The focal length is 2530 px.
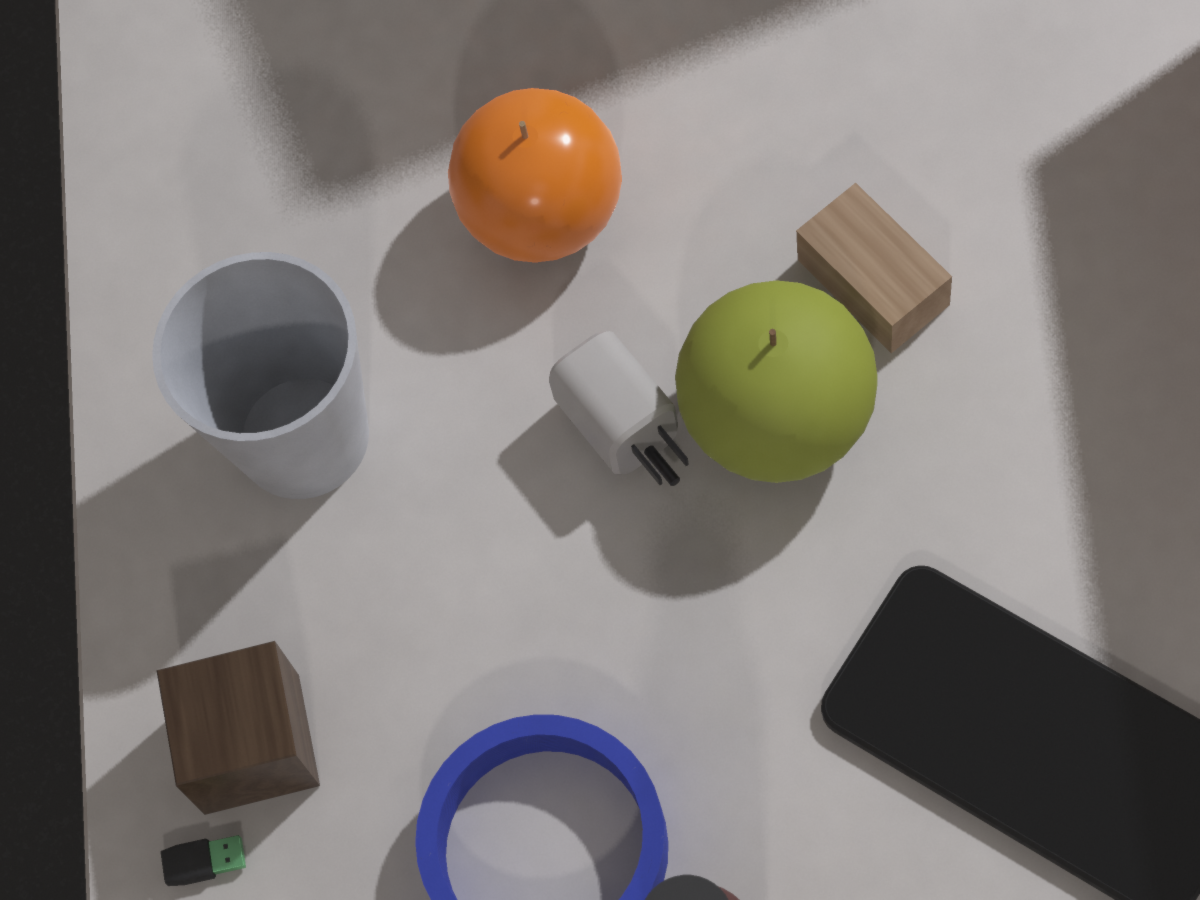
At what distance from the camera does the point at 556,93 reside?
39.56 inches

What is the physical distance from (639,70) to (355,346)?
21.2 centimetres

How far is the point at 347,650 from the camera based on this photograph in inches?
38.66

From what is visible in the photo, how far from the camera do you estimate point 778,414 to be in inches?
36.74

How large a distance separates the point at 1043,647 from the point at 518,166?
0.896 ft

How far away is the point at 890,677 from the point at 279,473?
24.5cm

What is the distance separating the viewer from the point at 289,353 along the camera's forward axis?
3.301 feet

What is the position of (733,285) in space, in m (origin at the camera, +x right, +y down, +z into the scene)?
(0.054, -0.067, 1.025)

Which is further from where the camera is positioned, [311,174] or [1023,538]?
[311,174]

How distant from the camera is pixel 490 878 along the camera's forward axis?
37.13 inches

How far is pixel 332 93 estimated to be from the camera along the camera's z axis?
3.532 feet

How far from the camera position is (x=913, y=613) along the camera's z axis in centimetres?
95.7

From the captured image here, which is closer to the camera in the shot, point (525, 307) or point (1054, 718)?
point (1054, 718)

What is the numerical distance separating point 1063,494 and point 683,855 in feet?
0.67

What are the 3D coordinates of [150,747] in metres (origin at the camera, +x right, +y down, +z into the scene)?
(-0.174, 0.115, 0.975)

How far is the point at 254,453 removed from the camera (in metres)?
0.94

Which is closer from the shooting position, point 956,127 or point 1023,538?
point 1023,538

